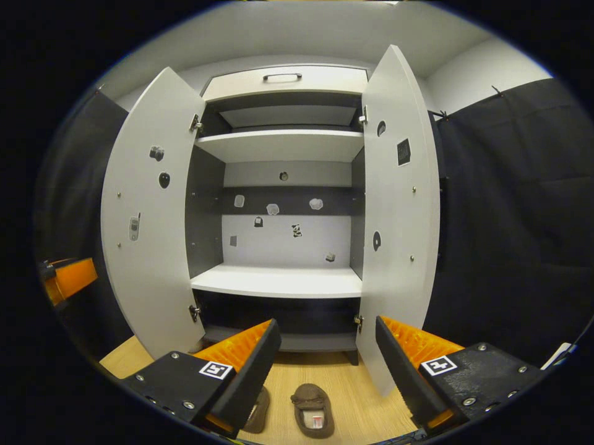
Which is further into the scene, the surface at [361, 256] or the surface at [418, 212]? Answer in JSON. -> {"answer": "surface at [361, 256]"}
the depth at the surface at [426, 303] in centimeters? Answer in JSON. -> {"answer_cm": 19.2}
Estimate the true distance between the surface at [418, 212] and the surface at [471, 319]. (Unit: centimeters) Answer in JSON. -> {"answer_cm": 104.3}
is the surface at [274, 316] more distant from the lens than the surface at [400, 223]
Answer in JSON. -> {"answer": true}
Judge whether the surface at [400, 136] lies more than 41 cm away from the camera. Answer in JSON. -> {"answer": false}
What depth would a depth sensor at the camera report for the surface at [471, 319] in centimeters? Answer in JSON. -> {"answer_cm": 60.8}
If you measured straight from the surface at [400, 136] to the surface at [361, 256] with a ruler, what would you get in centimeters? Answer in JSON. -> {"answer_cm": 42.1}
